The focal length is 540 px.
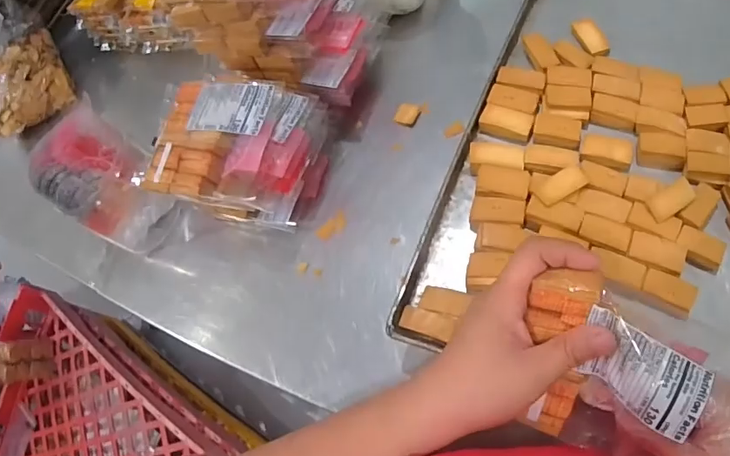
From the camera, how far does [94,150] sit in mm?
450

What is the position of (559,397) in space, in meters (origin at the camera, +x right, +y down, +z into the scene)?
(0.110, 0.096, 0.280)

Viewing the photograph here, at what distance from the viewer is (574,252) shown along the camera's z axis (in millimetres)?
259

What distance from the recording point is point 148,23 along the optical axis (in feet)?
2.133

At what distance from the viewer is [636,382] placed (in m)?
0.235

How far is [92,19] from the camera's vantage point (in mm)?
679

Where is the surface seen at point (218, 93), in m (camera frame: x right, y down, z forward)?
(-0.129, -0.118, 0.442)

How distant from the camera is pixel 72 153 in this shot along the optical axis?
449 millimetres

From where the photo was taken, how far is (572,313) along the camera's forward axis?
25.6 cm

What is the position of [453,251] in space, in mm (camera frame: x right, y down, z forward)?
(64, 17, 386)

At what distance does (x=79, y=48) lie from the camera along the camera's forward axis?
2.551 feet

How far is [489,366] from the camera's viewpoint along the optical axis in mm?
257
